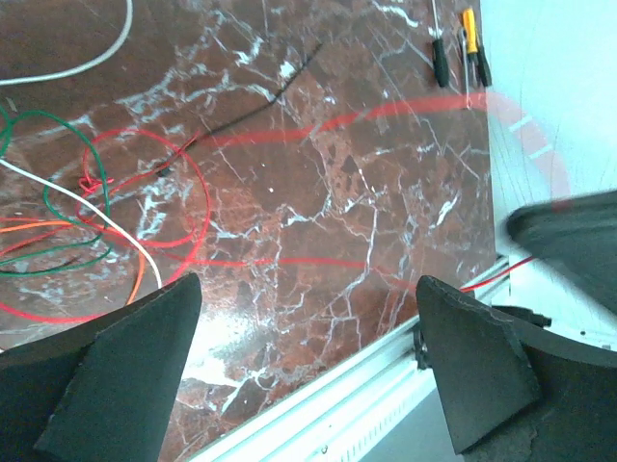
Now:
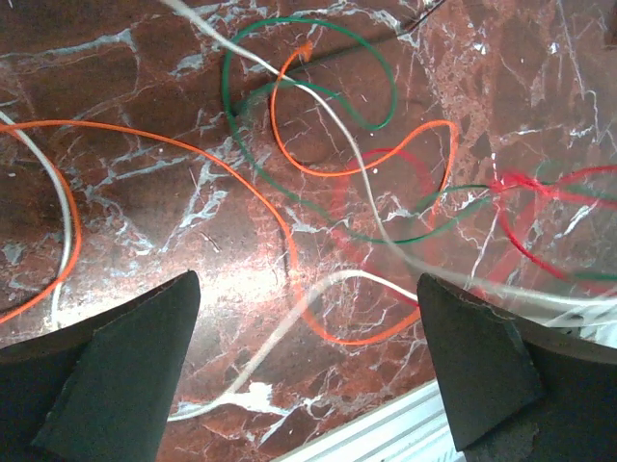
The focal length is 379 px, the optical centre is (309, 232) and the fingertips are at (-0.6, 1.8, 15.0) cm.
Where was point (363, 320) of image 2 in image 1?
[286, 303]
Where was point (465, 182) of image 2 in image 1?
[343, 192]
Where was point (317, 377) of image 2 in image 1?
[258, 353]
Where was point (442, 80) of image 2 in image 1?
[307, 123]
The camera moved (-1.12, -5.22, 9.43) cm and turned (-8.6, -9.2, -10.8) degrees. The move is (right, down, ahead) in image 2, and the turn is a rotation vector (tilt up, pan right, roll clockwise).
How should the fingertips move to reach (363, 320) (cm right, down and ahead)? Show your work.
In image 1: (286, 303)
Lens distortion: small
With the camera's turn undone = (286, 303) rotated by (8.6, 9.2, 10.8) degrees = (339, 246)
Parallax in y = 246 - 320 = -74 px
Pixels from centre = 246 - 232 = 14 px
Depth = (focal length * move down - pixels from centre * move ahead) / parallax = (379 * (-5.22) - 14 * 9.43) / (-74) = (-1978.38 - 132.02) / (-74) = -2110.4 / (-74) = 28.5 cm
Right of the camera = (x - centre x) * depth / focal length = (363 - 309) * 28.5 / 379 = 4.1 cm
Down from the camera = (y - centre y) * depth / focal length = (320 - 232) * 28.5 / 379 = 6.6 cm
From the fingertips = (right, down, depth) - fingertips = (4.1, 6.6, 28.5) - (-0.6, 1.8, 15.0) = (4.7, 4.8, 13.5) cm
If I closed now, would that point be between the fingertips? no
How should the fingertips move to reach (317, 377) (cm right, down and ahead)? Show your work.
In image 1: (258, 353)
Lens distortion: small
With the camera's turn undone = (258, 353) rotated by (8.6, 9.2, 10.8) degrees = (304, 286)
Parallax in y = 286 - 377 = -91 px
Pixels from centre = 286 - 232 = 54 px
Depth = (focal length * move down - pixels from centre * move ahead) / parallax = (379 * (-5.22) - 54 * 9.43) / (-91) = (-1978.38 - 509.22) / (-91) = -2487.6 / (-91) = 27.3 cm
Right of the camera = (x - centre x) * depth / focal length = (317 - 309) * 27.3 / 379 = 0.6 cm
Down from the camera = (y - centre y) * depth / focal length = (377 - 232) * 27.3 / 379 = 10.4 cm
From the fingertips = (right, down, depth) - fingertips = (0.6, 10.4, 27.3) - (-0.6, 1.8, 15.0) = (1.2, 8.6, 12.3) cm
If I closed now, would that point be between the fingertips? no
